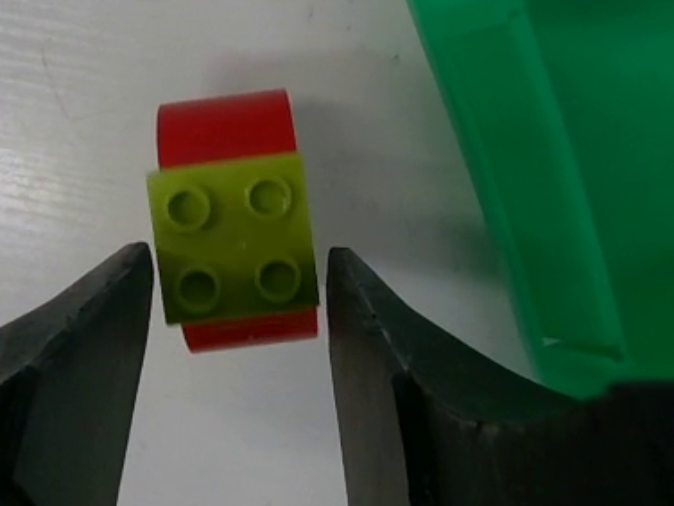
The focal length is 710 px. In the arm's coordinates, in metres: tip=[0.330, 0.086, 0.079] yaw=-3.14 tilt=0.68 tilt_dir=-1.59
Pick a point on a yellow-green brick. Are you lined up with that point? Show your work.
Yellow-green brick: at (230, 221)
Going straight down, the gripper lands at: (236, 261)
Error right in the picture ≈ -0.001 m
Error up in the picture ≈ 0.010 m
Picture right, in the arm's axes = (cos(yaw), sin(yaw)) = (cos(-3.14), sin(-3.14)) = (-1.000, -0.002)
Picture up, in the arm's axes = (-sin(yaw), cos(yaw)) = (0.002, -1.000)
Move = error right · picture right + error up · picture up = -0.001 · (-1.000, -0.002) + 0.010 · (0.002, -1.000) = (0.001, -0.010) m
Goal = tip + move = (0.330, 0.086) + (0.001, -0.010) = (0.331, 0.076) m
Length of the move = √(0.001² + (-0.010)²) = 0.010 m
Lined up (within 0.02 m)? 0.010 < 0.02, so yes
